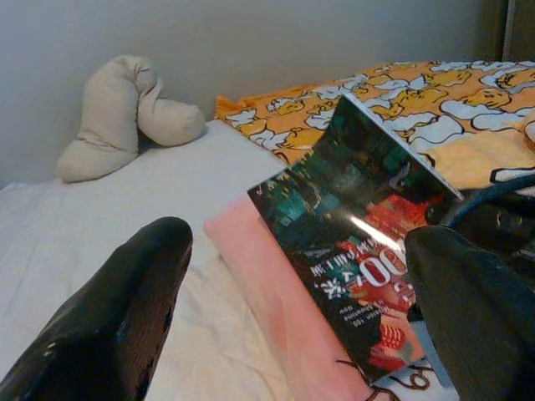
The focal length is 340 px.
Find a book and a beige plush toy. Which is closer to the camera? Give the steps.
Book: at (340, 209), depth ≈ 30.1 cm
Beige plush toy: at (123, 99), depth ≈ 102.1 cm
Depths: 30.1 < 102.1
Answer: book
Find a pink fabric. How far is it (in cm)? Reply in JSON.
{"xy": [305, 344], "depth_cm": 23.8}
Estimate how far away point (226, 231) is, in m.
0.422
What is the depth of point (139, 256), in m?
0.076
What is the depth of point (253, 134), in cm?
97.3
